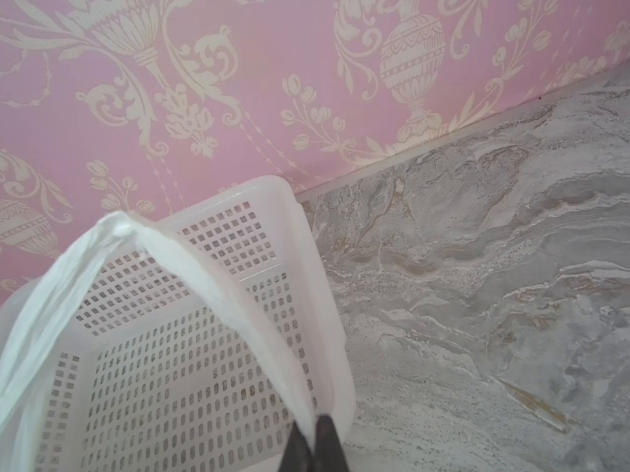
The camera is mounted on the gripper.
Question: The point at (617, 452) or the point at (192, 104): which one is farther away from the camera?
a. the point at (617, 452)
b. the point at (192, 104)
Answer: b. the point at (192, 104)

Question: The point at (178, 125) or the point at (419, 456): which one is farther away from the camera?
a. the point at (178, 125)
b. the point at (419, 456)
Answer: a. the point at (178, 125)

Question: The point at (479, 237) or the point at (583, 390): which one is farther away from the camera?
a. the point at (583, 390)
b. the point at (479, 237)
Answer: b. the point at (479, 237)

